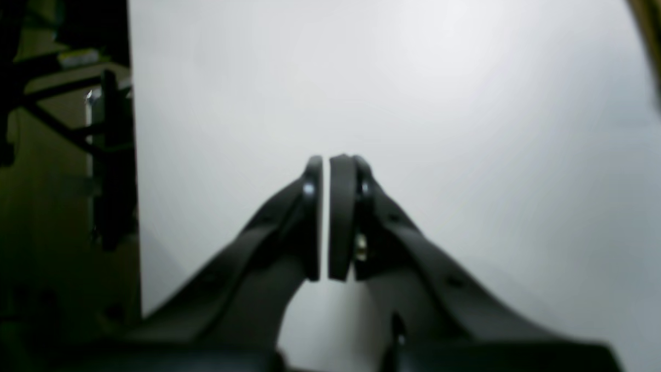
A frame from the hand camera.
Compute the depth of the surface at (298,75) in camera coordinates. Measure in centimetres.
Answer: 20.0
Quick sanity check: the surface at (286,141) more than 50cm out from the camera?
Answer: nope
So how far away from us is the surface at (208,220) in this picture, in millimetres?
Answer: 231
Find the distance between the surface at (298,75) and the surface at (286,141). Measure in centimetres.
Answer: 4.4
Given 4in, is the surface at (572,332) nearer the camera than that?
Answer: nope
